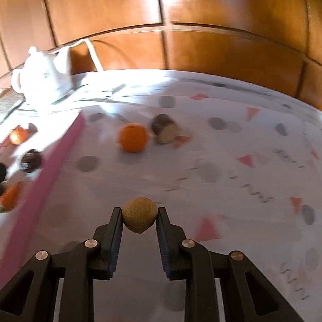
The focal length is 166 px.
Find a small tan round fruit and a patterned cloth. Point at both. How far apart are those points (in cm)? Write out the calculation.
Small tan round fruit: at (140, 214), depth ≈ 10.9 cm
Patterned cloth: at (249, 168), depth ≈ 18.4 cm
Difference in the image plane ≈ 14.9 cm
Depth difference = 18.4 - 10.9 = 7.5 cm
Distance = √(difference in the image plane² + depth difference²) = √(14.9² + 7.5²) = 16.7 cm
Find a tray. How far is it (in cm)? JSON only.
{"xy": [67, 147], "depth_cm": 23.3}
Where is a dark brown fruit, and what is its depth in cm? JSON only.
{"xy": [164, 132], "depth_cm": 21.0}
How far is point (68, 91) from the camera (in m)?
0.418
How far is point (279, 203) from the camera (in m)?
0.142
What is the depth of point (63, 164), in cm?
22.0
